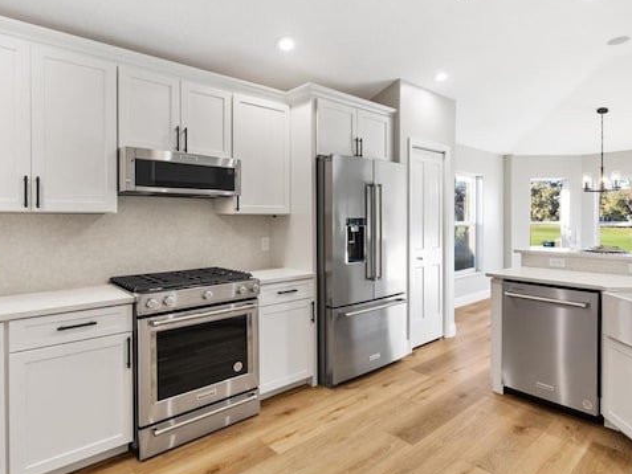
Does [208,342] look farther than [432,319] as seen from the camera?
No

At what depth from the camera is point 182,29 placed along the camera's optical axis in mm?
2808

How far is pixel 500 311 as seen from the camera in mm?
3123

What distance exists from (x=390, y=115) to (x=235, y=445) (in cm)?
312

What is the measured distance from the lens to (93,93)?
8.20 ft

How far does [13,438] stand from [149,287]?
3.00ft

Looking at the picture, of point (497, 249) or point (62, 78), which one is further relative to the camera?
point (497, 249)

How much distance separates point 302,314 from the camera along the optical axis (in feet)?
10.8

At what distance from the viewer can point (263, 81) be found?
144 inches

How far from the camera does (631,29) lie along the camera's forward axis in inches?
139

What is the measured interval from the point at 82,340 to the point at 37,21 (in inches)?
77.4

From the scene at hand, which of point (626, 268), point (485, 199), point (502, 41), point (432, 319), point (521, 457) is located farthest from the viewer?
point (485, 199)

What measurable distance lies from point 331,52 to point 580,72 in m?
3.11

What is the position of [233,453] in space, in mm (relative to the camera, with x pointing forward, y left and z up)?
(2473, 477, -1263)

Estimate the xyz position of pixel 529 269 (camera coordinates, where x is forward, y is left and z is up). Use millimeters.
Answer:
(3373, -1769, -266)

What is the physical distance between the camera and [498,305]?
10.3 ft

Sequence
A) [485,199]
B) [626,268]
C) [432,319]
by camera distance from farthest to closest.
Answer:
[485,199], [432,319], [626,268]

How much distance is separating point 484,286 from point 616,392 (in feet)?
13.8

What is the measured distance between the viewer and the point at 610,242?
685cm

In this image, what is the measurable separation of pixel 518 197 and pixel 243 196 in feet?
17.7

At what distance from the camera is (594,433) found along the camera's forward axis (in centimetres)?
259

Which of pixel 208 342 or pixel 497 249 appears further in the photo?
pixel 497 249

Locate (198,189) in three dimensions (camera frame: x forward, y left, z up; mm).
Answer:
(2841, 808, 327)
